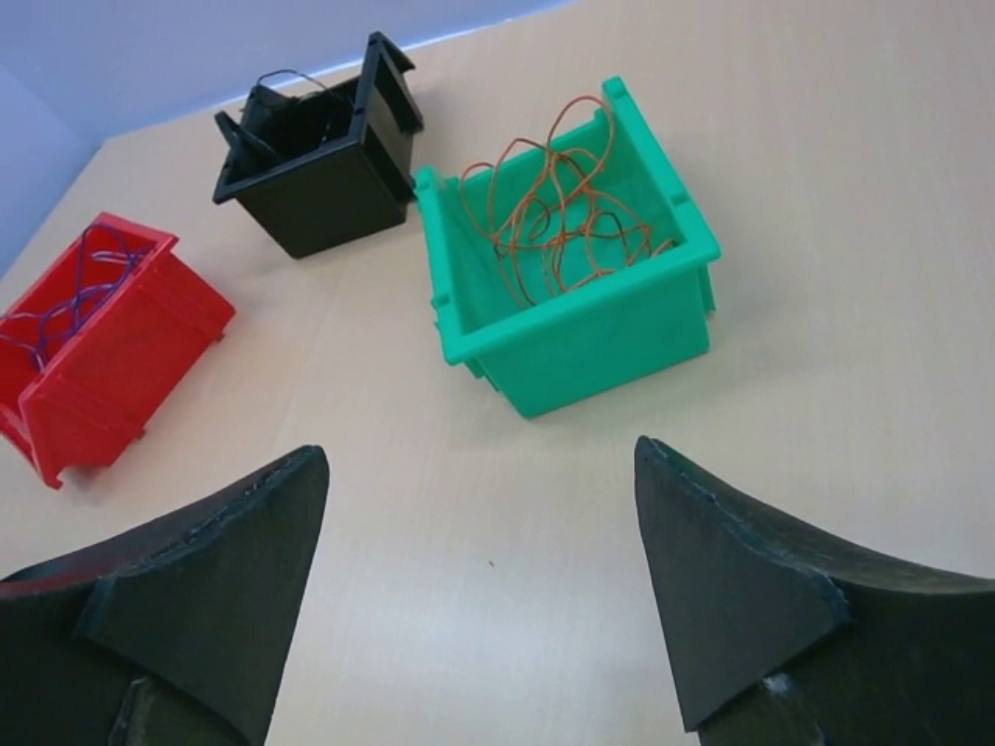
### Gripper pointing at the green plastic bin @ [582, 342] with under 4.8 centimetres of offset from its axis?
nope

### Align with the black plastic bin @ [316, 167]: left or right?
left

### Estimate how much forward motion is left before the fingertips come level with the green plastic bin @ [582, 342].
10.6 centimetres

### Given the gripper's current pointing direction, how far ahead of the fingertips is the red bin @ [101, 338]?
19.8 centimetres

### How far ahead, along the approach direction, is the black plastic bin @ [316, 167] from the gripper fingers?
27.8 centimetres

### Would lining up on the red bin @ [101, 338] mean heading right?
nope

